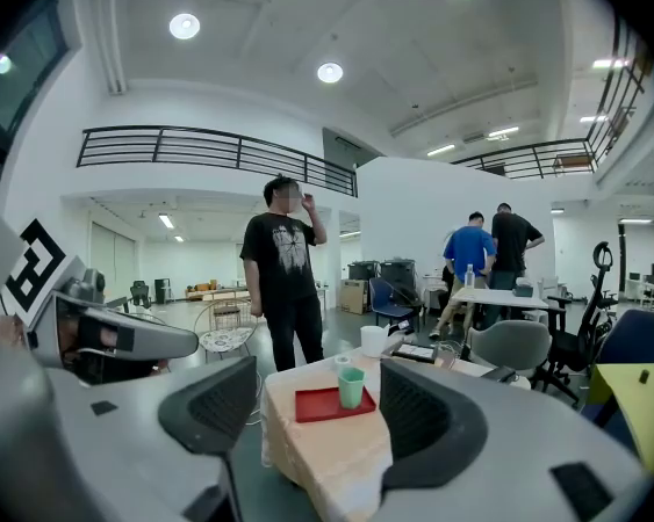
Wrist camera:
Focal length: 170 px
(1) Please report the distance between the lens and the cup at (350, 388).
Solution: approx. 0.34 m
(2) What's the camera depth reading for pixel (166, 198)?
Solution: approx. 2.42 m
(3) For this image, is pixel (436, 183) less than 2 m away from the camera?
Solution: nope
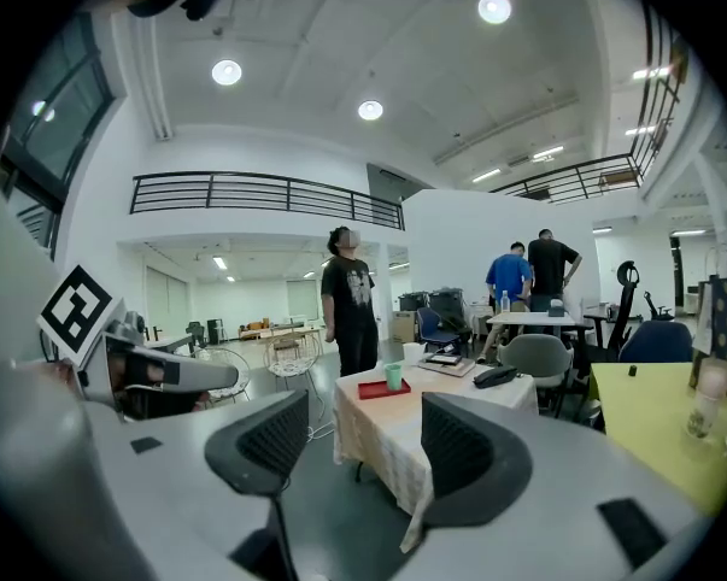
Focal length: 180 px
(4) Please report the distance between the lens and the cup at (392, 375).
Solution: approx. 0.62 m
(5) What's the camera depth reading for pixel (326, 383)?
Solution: approx. 2.12 m
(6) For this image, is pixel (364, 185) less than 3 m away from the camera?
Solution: nope
